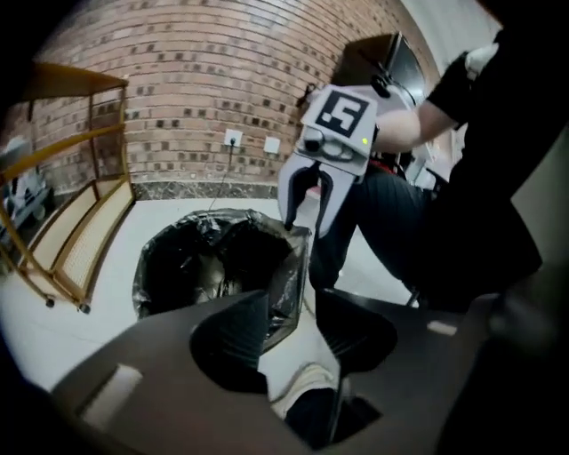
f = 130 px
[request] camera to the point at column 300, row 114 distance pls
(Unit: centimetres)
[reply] 71cm.
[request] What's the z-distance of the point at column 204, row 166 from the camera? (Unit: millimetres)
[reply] 695mm.
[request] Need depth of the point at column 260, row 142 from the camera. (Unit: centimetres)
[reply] 74cm.
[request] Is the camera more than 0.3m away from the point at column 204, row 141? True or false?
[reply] True.
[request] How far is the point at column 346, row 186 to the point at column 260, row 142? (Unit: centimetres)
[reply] 78cm.
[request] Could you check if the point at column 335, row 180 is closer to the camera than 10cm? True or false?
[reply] False.
